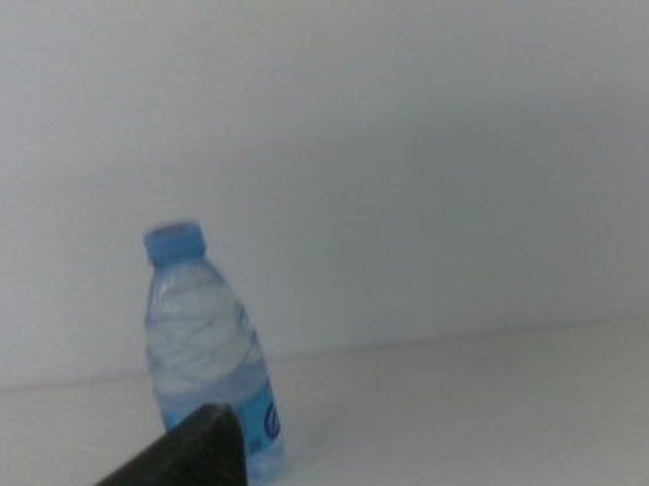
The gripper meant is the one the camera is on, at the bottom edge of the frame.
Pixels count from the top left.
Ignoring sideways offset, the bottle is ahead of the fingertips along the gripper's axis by 31.2 centimetres.
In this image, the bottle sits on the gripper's left.
